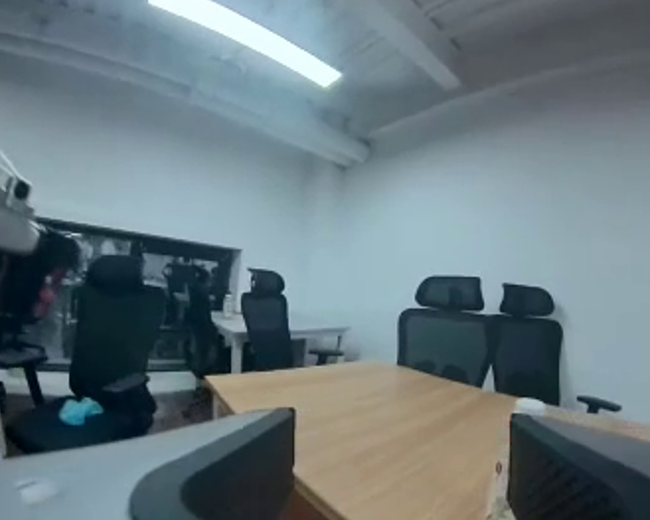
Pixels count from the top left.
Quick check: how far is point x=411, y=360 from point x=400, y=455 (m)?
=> ~0.84 m.
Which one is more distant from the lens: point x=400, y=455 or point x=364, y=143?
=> Point x=364, y=143.
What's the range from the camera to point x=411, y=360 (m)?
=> ~1.30 m.
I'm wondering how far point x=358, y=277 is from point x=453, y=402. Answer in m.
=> ~1.64 m.
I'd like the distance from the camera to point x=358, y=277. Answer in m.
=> ~2.42 m.
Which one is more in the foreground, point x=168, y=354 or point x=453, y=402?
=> Point x=453, y=402.
